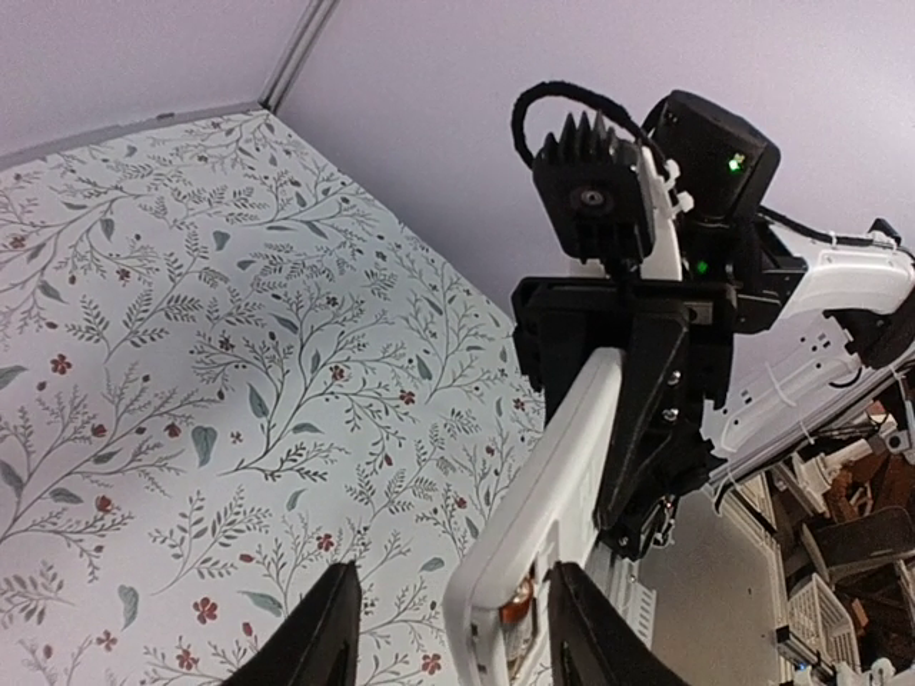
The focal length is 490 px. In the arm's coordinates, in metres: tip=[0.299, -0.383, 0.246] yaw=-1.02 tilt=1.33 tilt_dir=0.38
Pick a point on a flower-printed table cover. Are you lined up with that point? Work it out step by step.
Flower-printed table cover: at (259, 392)
Spot straight below the gripper: (454, 588)
Gap right in the image ≈ -0.025 m
Gap up in the image ≈ 0.216 m
Image right, in the arm's axes = (cos(yaw), sin(yaw)) = (cos(-1.02), sin(-1.02)) = (0.523, -0.852)
Image up, in the arm's axes = (-sin(yaw), cos(yaw)) = (0.852, 0.523)
Move = gap right × image right + gap up × image up = -0.025 × (0.523, -0.852) + 0.216 × (0.852, 0.523) = (0.171, 0.134) m
Target = tip + move = (0.299, -0.383) + (0.171, 0.134) = (0.470, -0.249) m
Length of the move = √(0.171² + 0.134²) = 0.217 m
Lined up (within 0.02 m)? 0.217 ≥ 0.02, so no
